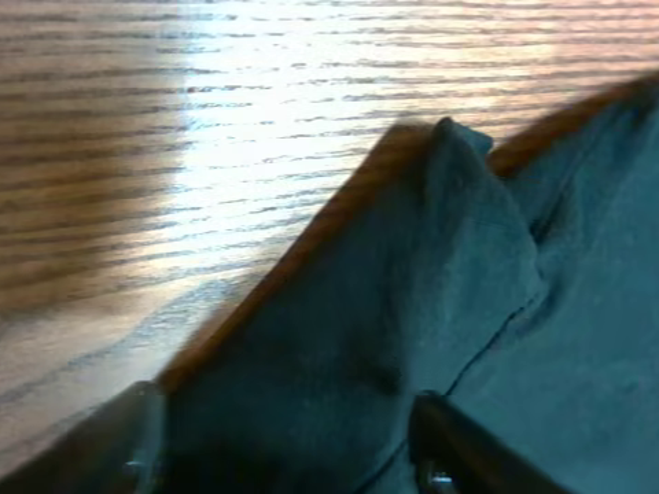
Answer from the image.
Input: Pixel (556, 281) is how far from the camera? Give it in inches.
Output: 6.2in
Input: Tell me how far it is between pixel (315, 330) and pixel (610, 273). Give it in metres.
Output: 0.115m
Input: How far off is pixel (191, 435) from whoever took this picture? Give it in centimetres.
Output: 12.2cm
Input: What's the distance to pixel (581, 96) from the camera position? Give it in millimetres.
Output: 150mm
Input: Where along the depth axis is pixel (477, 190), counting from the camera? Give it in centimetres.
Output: 13.1cm
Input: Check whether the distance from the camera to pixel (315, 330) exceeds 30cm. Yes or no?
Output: no
